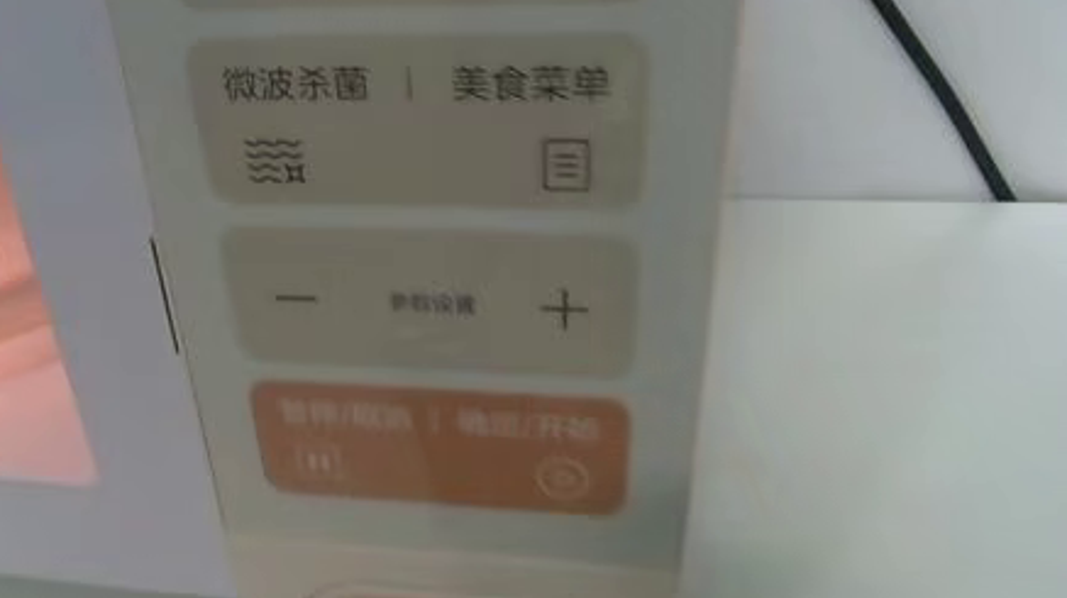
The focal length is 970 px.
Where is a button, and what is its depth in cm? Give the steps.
Location: (321, 296)
Endpoints: (231, 293), (633, 308)
Size in pixels = sqrt((633 - 231)^2 + (308 - 293)^2) = 402 px
True size: about 5.8 cm
Distance from the camera = focal length * true size / size in pixels = 970 * 5.8 / 402 = 14.0 cm
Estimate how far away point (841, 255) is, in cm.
38.7
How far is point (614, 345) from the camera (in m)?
0.136
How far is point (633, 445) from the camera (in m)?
0.145
